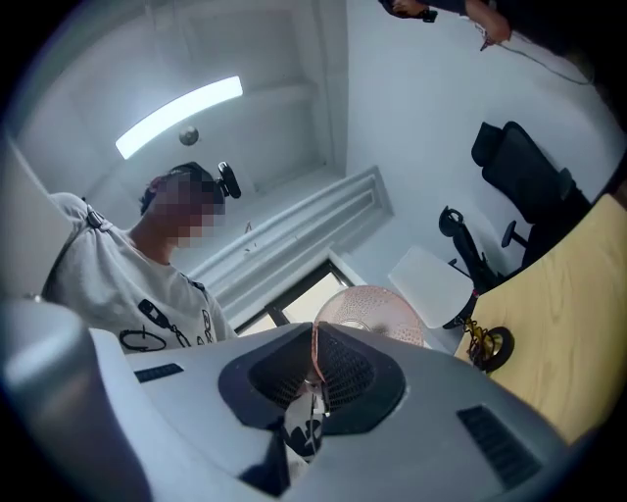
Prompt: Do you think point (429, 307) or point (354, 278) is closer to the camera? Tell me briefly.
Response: point (429, 307)

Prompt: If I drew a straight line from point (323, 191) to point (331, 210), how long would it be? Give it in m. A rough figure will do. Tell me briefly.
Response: That's roughly 0.3m.

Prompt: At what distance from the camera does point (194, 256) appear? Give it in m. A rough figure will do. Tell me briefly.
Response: That's 1.7m.

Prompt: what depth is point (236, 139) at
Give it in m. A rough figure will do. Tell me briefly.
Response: Its depth is about 1.5m.

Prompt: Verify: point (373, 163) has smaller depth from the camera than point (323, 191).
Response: Nope

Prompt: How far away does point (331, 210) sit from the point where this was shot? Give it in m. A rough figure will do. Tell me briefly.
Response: About 1.6m from the camera.

